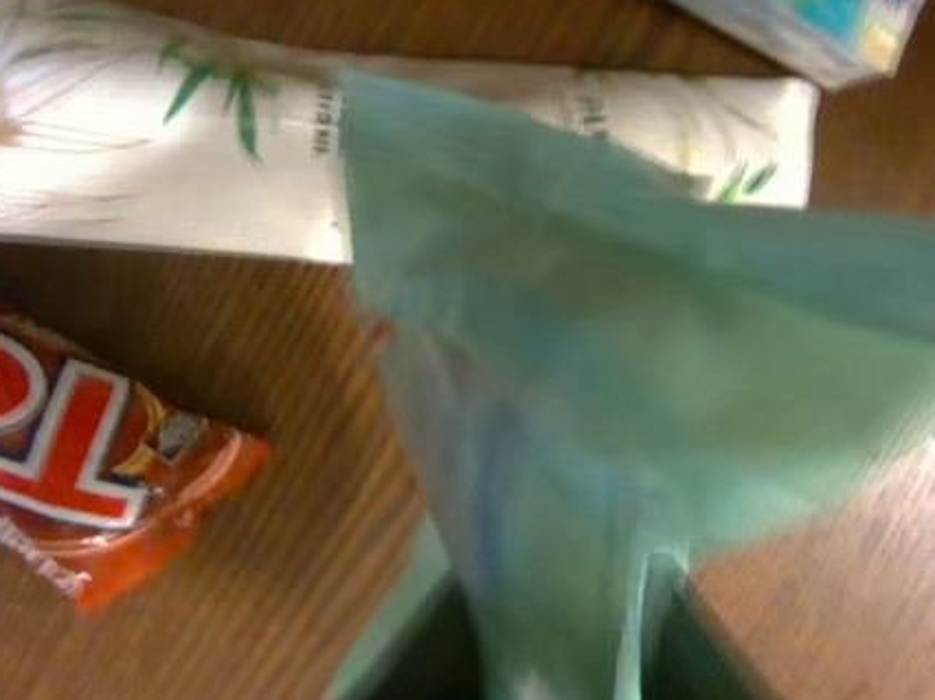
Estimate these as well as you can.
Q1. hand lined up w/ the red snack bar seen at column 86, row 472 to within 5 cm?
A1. no

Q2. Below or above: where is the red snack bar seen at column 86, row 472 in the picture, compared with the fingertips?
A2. above

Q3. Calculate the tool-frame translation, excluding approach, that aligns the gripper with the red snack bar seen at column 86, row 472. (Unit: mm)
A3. left 105 mm, down 22 mm

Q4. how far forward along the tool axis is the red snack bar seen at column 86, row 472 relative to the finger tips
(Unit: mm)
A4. approximately 56 mm

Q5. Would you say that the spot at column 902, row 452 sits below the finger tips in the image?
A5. no

